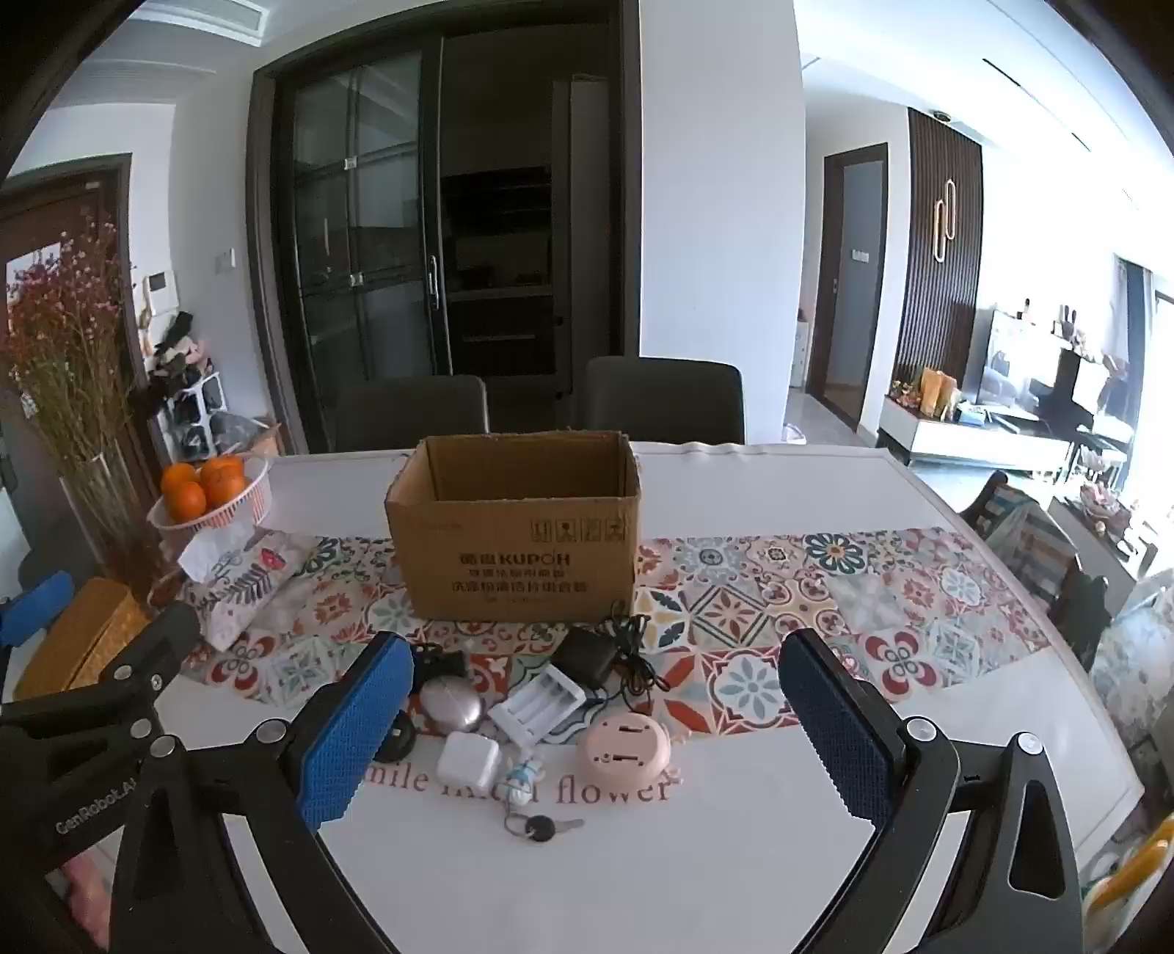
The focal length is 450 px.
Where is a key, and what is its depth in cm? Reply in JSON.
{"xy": [541, 828], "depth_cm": 27.0}
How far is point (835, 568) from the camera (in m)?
0.522
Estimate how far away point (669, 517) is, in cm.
62.6
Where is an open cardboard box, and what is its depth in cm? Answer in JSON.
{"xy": [514, 536], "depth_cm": 38.8}
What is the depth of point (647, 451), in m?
0.808
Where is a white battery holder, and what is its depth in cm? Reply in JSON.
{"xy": [538, 703], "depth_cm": 36.3}
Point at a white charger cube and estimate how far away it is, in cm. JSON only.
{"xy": [468, 760], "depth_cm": 29.6}
